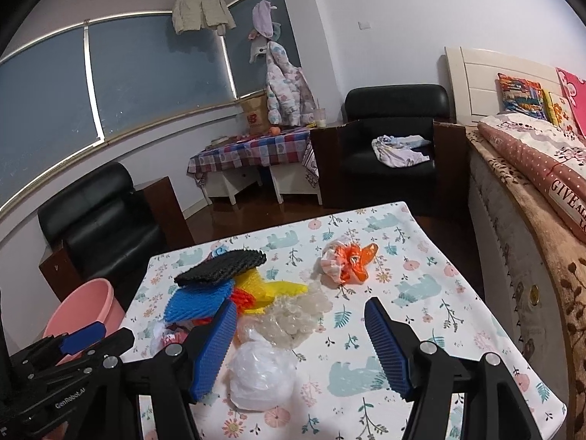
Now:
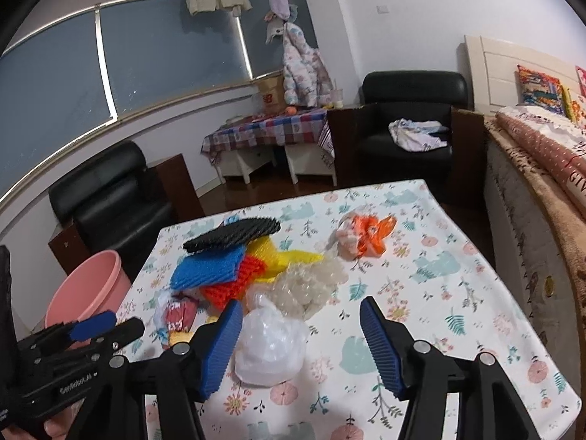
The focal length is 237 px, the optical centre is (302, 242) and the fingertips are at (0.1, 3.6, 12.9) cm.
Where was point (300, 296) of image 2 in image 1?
[287, 327]
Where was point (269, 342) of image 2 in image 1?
[260, 373]
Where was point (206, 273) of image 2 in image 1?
[198, 307]
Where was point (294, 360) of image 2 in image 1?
[285, 387]
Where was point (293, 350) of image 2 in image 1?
[283, 379]
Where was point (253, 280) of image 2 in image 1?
[243, 312]
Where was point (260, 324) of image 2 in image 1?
[251, 357]
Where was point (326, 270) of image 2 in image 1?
[311, 300]
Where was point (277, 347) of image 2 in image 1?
[268, 377]
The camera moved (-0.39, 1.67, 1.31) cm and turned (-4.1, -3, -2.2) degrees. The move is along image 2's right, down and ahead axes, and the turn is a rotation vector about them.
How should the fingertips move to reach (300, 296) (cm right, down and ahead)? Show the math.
In image 1: (287, 327)
Lens distortion: too large to triangulate
Depth ≈ 20.9 cm
Right of the camera = (x - centre x) * depth / focal length = (300 - 302) * 20.9 / 237 = -0.2 cm
Down from the camera = (y - centre y) * depth / focal length = (296 - 242) * 20.9 / 237 = 4.8 cm
From the fingertips = (right, down, depth) - fingertips = (-0.2, 4.8, 20.9) - (0.1, 3.6, 12.9) = (-0.3, 1.2, 8.0) cm
Between the fingers? no
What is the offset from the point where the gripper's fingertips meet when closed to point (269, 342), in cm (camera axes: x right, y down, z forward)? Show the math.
In image 1: (260, 373)
Lens distortion: too large to triangulate
Depth ≈ 14.8 cm
Right of the camera ≈ -2.2 cm
Down from the camera ≈ 6.7 cm
From the fingertips = (right, down, depth) - fingertips = (-2.2, 6.7, 14.8) - (0.1, 3.6, 12.9) = (-2.3, 3.1, 1.9) cm
Between the fingers? no
